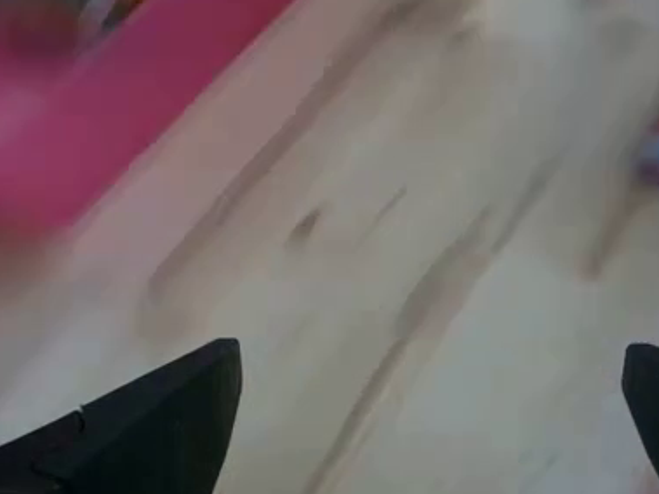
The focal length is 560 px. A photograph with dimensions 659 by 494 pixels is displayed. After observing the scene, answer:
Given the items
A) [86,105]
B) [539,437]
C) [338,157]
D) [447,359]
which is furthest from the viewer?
[338,157]

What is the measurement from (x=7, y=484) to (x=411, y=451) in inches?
7.16

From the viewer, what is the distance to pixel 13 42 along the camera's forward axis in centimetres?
35.3

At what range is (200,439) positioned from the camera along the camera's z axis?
0.09 meters

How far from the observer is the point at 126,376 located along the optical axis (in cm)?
25.2

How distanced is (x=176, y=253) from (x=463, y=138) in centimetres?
15.3

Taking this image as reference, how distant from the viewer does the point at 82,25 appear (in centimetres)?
32.7

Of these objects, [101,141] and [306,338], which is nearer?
[306,338]

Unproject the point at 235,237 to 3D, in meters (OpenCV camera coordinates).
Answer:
(-0.044, -0.004, 0.277)

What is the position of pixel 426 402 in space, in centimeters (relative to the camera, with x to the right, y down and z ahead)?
(4.0, 6.4, 22.6)

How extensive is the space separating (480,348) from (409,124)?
0.12 meters

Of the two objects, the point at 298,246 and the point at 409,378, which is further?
the point at 298,246

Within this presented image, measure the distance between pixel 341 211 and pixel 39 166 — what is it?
13.3 cm

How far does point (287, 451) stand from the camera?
0.743 ft

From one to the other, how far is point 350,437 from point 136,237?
0.14 meters

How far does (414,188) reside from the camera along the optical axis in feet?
0.90

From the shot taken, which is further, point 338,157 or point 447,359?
point 338,157

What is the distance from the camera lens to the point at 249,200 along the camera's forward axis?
28.6cm

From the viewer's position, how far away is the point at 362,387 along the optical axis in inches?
9.20

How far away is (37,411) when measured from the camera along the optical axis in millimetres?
251

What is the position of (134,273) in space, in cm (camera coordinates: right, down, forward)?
(-9.1, 1.3, 27.6)

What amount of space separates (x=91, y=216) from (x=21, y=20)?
0.420 ft

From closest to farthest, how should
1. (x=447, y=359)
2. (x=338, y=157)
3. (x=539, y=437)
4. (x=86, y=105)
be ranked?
1. (x=539, y=437)
2. (x=447, y=359)
3. (x=86, y=105)
4. (x=338, y=157)
